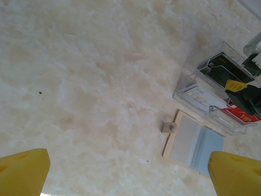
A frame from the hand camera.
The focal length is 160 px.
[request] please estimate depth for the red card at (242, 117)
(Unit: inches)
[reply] Depth: 14.1 inches.
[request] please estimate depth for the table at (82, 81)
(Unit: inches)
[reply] Depth: 11.0 inches.
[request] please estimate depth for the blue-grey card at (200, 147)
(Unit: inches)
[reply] Depth: 13.6 inches.
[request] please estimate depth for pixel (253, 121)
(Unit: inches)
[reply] Depth: 14.3 inches.
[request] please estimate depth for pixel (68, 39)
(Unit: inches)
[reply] Depth: 11.1 inches.
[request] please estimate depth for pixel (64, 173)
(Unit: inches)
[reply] Depth: 9.8 inches.
